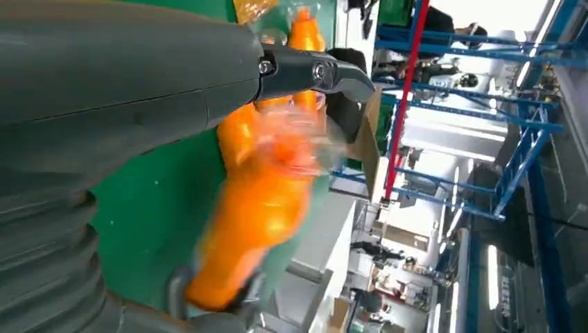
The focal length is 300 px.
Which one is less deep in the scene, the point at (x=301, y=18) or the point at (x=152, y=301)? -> the point at (x=152, y=301)
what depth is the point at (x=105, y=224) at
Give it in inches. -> 12.4 in
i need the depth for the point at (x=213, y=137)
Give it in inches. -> 18.3 in
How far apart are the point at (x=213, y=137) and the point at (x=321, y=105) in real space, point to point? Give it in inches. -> 11.7 in
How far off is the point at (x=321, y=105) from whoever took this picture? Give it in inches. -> 26.6 in
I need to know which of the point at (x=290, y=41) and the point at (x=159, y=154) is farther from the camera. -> the point at (x=290, y=41)
